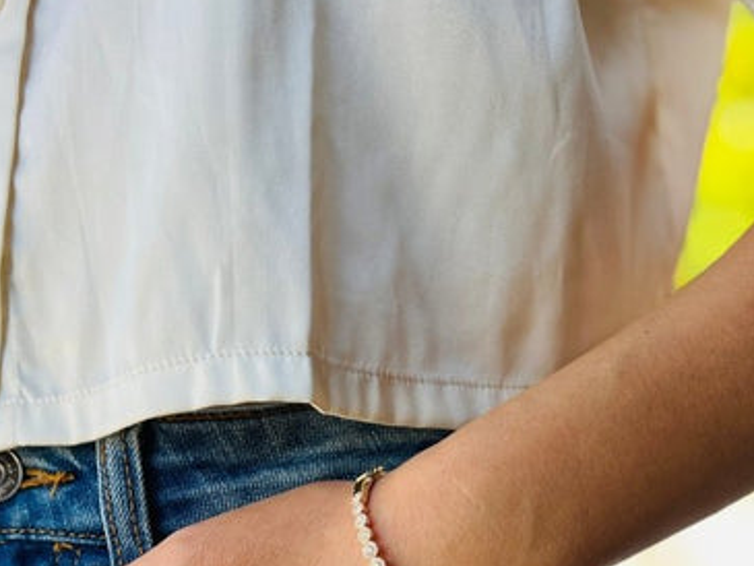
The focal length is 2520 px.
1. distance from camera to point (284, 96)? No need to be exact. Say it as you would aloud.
Twenty-six inches
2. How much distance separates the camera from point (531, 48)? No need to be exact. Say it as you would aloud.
Twenty-six inches
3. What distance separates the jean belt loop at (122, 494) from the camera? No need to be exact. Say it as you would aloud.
Twenty-seven inches
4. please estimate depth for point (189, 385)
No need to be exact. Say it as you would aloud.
Twenty-six inches
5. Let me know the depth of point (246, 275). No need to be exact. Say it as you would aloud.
Twenty-six inches
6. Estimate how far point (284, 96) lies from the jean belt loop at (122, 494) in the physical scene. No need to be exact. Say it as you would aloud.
Four inches
